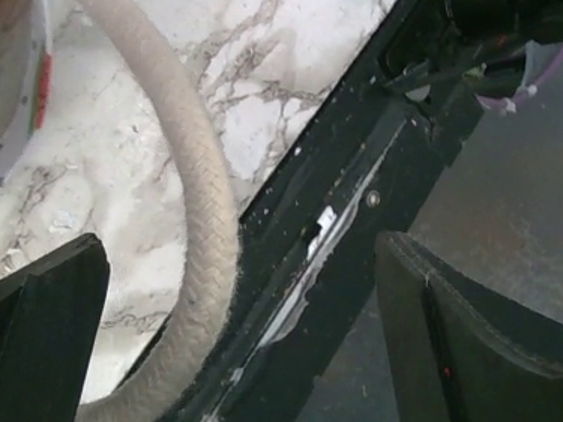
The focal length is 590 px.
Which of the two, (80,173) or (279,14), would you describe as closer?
(80,173)

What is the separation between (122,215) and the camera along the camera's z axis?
34.6cm

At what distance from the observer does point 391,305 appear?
0.442 feet

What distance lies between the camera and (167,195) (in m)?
0.360

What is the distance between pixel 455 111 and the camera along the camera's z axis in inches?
19.18

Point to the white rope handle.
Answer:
[206, 232]

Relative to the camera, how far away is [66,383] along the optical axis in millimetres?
121

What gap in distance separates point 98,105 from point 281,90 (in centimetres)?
12.5

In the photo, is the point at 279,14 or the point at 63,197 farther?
the point at 279,14

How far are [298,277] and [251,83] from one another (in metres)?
0.138

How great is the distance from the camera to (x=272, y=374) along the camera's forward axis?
0.413 meters

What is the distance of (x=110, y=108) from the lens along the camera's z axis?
0.335 metres

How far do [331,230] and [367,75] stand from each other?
0.119 meters

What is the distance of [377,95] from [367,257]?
12.3cm

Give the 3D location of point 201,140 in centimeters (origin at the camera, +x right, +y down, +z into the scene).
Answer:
(-1.6, -1.4, 11.6)

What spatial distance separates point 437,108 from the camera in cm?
47.5

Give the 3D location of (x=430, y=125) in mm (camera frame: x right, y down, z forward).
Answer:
(120, -69, 473)

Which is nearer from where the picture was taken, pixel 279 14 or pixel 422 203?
pixel 279 14
